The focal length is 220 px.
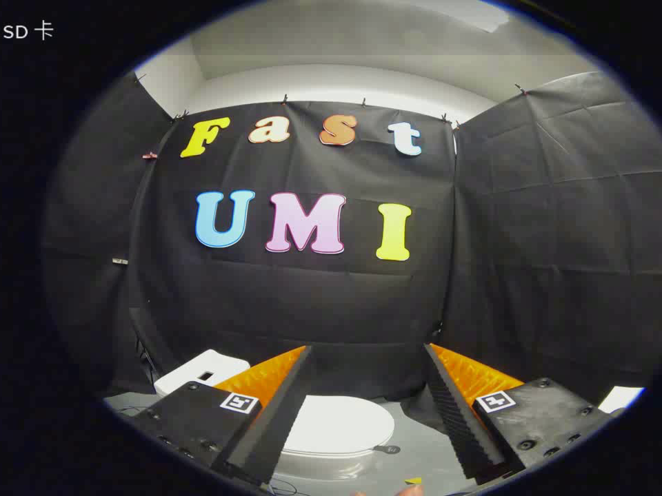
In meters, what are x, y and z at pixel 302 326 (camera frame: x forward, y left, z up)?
(1.028, 0.154, -0.441)

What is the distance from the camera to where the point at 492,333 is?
74.9 cm

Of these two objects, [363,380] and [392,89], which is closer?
[363,380]

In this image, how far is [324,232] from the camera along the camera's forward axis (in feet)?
3.502

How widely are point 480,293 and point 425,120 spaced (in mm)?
1322

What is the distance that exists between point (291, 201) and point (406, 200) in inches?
23.48

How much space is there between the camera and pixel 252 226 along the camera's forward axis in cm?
105.2

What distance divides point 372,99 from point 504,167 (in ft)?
3.420

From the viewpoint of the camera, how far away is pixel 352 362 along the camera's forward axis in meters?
1.031

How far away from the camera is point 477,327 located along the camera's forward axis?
844 mm

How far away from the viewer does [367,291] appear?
1.053 metres

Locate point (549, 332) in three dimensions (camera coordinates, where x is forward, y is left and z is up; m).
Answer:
(0.455, -0.801, -0.377)

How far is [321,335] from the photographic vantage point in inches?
40.54

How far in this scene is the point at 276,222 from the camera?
1.061 metres

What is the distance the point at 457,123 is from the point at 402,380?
2061mm

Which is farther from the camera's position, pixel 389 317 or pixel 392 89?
pixel 392 89

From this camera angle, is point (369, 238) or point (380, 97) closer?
point (369, 238)
